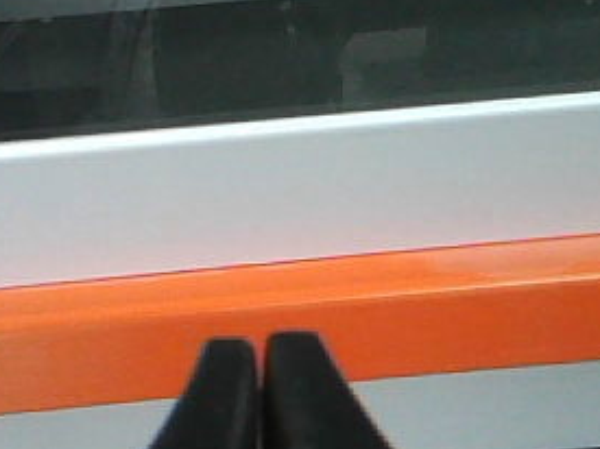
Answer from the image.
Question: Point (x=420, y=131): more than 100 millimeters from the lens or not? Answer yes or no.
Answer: Yes

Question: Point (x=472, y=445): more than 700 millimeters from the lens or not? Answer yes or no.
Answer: No

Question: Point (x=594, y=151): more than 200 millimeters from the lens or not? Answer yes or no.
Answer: Yes

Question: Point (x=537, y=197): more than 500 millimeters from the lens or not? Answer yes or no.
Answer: No

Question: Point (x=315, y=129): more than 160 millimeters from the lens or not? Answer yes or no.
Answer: Yes

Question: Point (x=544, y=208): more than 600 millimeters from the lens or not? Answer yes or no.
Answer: No

